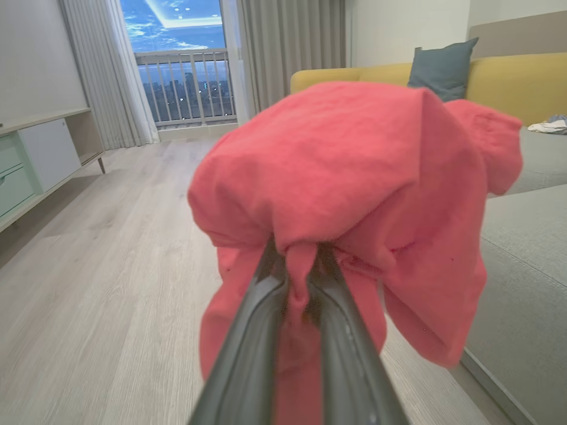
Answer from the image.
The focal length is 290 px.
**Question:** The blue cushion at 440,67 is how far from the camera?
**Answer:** I'd say 1.60 m.

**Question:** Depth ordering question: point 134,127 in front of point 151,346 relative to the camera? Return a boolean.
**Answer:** False

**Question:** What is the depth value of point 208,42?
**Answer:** It's about 3.30 m away.

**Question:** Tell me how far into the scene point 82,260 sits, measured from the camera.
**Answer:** Point 82,260 sits about 1.20 m away.

